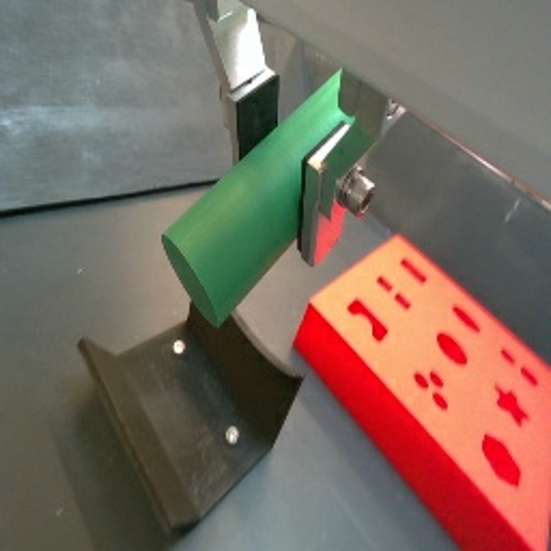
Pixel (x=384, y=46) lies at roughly 6.3 cm from the camera.
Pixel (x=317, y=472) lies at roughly 27.8 cm from the camera.
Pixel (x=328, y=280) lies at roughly 44.9 cm from the camera.
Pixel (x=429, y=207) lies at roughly 56.4 cm from the camera.
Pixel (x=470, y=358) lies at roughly 35.9 cm from the camera.
